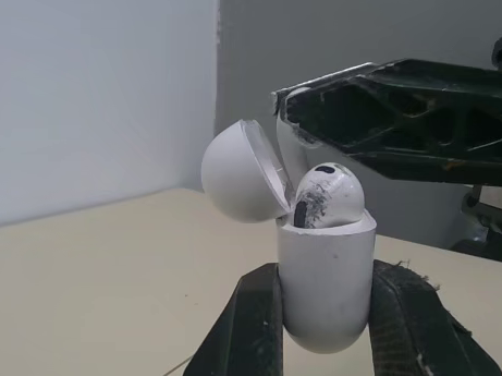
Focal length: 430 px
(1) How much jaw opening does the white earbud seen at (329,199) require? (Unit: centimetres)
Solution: I'd put it at 1.3 centimeters.
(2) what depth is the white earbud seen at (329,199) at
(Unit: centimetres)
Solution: I'd estimate 8.0 centimeters.
